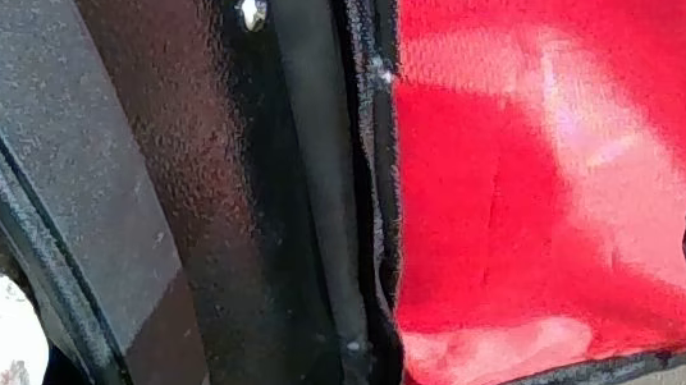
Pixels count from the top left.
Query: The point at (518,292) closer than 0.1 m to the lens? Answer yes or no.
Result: No
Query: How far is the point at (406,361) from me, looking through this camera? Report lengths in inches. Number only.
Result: 9.8
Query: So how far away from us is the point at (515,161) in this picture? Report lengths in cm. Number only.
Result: 21.8
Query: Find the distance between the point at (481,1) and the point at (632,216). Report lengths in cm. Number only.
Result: 8.1
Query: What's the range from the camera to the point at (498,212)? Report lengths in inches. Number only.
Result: 8.9
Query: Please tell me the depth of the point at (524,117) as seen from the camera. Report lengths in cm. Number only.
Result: 21.0
